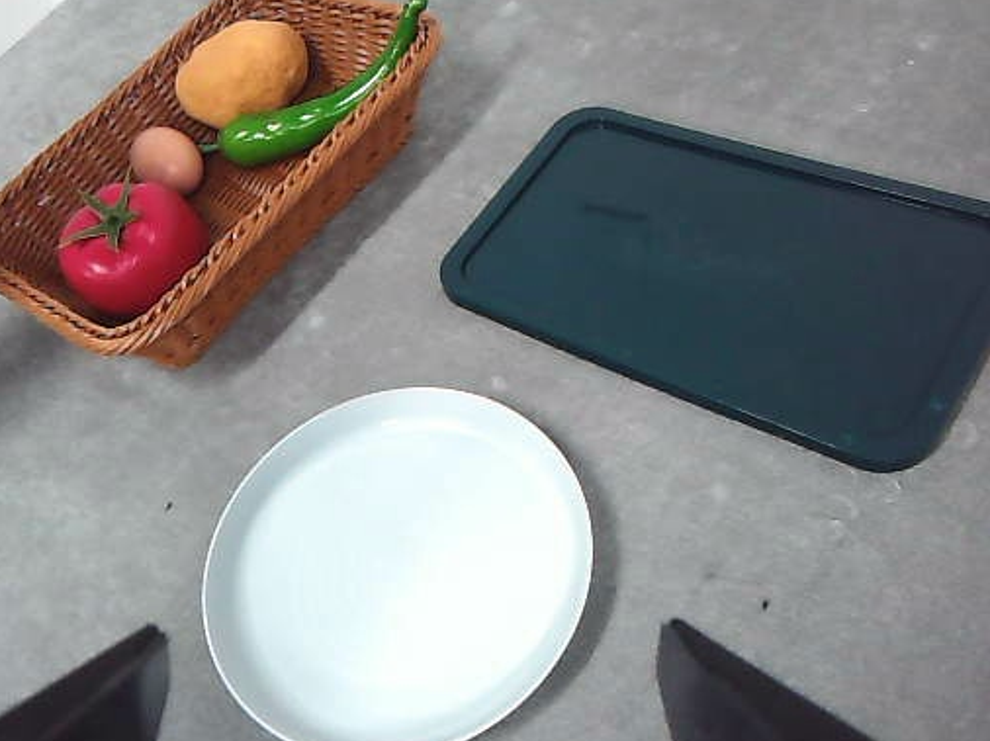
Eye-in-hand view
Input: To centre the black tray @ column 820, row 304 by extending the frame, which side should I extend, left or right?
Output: right
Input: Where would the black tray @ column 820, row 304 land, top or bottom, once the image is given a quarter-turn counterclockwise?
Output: top
